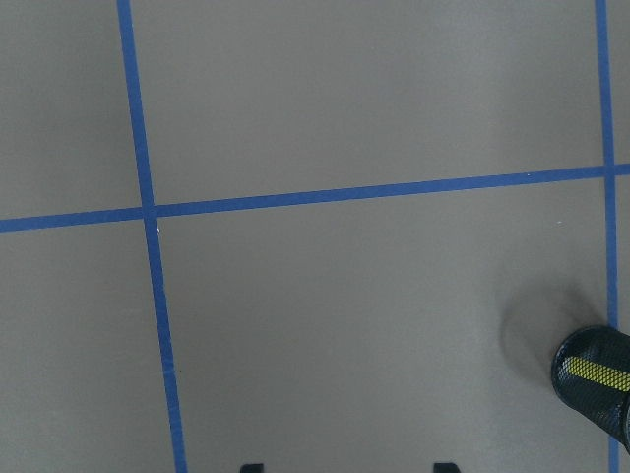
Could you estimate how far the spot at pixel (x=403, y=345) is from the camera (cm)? The camera is 40.5 centimetres from the spot at pixel (x=403, y=345).
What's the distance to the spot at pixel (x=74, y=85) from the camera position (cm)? It's 36.6 centimetres away.
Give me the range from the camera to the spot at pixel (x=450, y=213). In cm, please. 39.7 centimetres or so.
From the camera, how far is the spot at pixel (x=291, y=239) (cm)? Around 39.0 centimetres.
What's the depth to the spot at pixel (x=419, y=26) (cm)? Somewhere near 38.1 centimetres.
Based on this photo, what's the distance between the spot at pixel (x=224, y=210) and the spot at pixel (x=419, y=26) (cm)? Somewhere around 22.4 centimetres.
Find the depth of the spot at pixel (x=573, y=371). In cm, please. That's 39.6 centimetres.
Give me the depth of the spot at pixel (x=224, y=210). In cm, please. About 38.3 centimetres from the camera.
